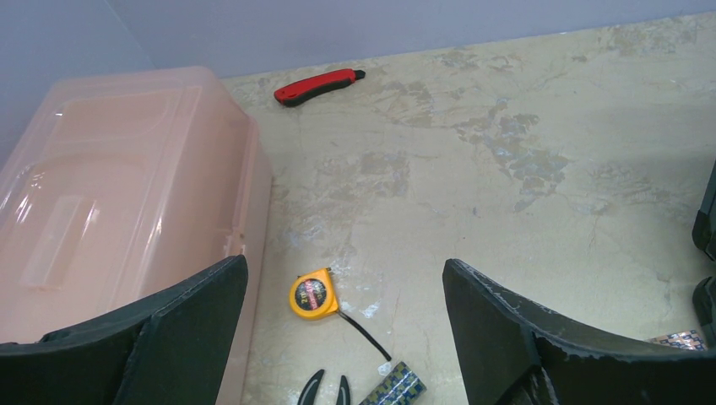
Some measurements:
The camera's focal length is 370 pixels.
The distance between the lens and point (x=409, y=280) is 46 centimetres.
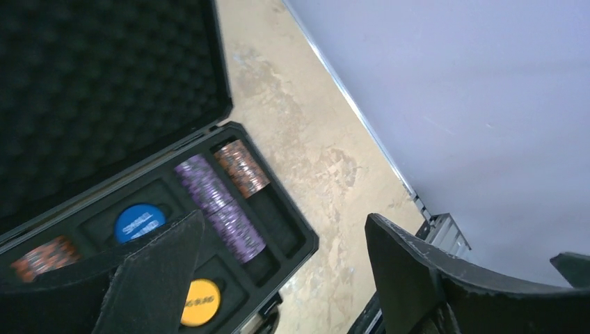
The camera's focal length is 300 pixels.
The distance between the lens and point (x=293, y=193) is 47 centimetres.
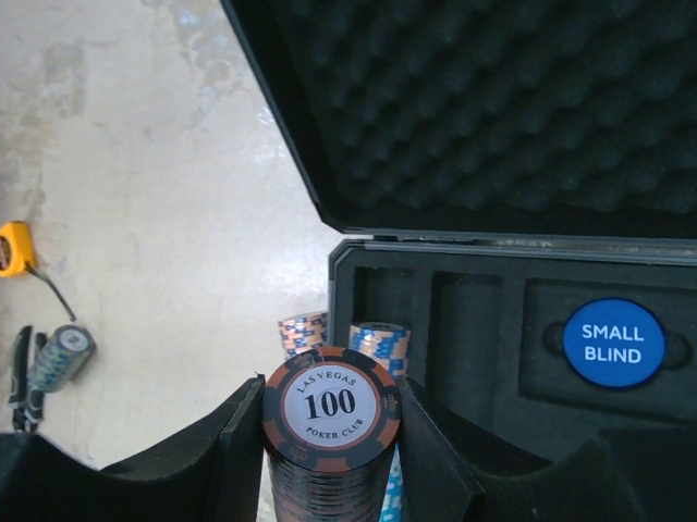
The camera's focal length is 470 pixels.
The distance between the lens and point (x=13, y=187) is 54 centimetres.
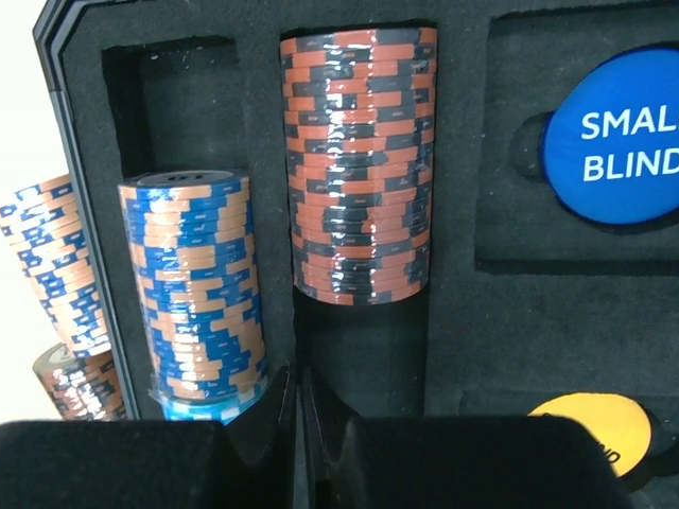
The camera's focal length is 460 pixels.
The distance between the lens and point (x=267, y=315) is 15 centimetres.
